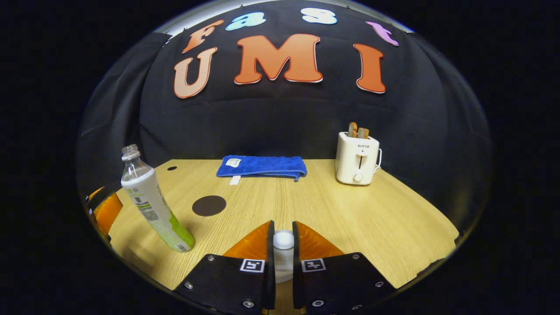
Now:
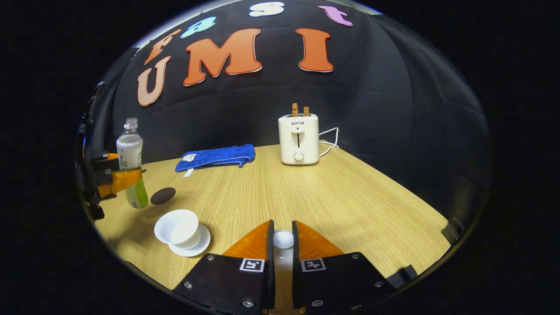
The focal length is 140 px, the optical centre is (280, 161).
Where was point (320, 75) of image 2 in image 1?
[374, 95]
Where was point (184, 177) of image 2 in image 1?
[231, 185]
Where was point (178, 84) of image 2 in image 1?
[226, 80]
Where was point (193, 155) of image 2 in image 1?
[238, 161]
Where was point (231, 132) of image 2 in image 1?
[281, 141]
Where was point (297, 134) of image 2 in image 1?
[361, 157]
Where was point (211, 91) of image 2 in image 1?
[264, 95]
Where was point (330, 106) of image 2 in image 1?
[378, 127]
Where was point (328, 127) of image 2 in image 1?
hidden
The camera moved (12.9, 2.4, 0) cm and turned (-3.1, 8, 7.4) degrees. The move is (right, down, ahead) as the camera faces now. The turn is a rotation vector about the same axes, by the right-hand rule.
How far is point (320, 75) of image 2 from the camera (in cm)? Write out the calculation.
Same point in image 1: (374, 95)
Lens distortion: too large to triangulate
Estimated depth ≈ 49.8 cm
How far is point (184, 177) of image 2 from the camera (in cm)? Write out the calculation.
Same point in image 1: (231, 185)
Lens distortion: too large to triangulate
Estimated depth ≈ 39.3 cm
